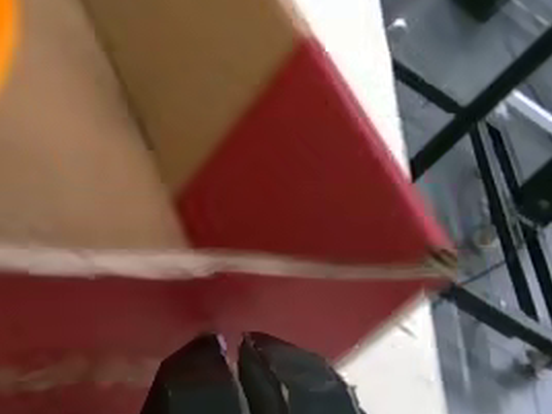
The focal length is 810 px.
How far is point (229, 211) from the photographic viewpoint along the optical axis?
0.163 metres

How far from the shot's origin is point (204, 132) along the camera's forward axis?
6.69 inches

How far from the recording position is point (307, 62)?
151mm

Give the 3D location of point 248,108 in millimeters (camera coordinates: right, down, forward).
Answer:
(-6, -19, 161)

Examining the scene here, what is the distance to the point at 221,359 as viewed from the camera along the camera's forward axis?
0.088 metres

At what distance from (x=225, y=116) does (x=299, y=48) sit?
0.022 meters

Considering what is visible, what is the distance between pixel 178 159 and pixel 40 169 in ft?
0.103

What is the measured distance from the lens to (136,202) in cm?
16.8

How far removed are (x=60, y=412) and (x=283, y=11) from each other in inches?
3.39

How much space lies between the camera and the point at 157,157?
7.10 inches

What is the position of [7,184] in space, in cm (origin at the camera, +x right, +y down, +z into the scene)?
(-5.1, -0.4, 14.9)

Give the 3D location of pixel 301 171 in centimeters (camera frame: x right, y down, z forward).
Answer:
(0.4, -0.6, 14.9)

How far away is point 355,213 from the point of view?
0.139m

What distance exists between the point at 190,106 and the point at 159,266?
93 millimetres

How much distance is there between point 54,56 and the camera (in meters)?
0.184

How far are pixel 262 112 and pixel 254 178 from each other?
13mm

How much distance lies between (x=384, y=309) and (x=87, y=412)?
0.151ft

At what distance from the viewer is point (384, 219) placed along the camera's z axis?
5.29 inches
